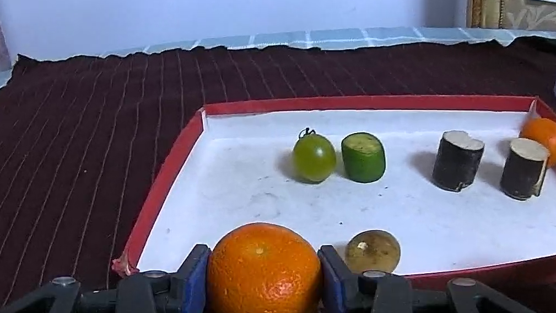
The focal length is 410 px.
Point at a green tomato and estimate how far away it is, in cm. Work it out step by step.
Position in the image: (313, 157)
Endpoints: (302, 181), (324, 137)
Size in the image = sqrt((324 - 302)**2 + (181 - 137)**2) = 49 px
Real size ~ 3.6 cm
Distance = focal length * real size / size in the image = 410 * 3.6 / 49 = 30.1 cm
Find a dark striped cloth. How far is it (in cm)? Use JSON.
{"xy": [48, 142], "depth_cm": 40.5}
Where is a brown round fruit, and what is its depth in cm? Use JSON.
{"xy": [373, 250], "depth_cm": 21.2}
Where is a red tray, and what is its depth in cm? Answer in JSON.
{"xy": [169, 186], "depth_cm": 28.1}
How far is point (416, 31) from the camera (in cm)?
62.0
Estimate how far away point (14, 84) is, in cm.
58.7
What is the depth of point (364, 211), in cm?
27.3
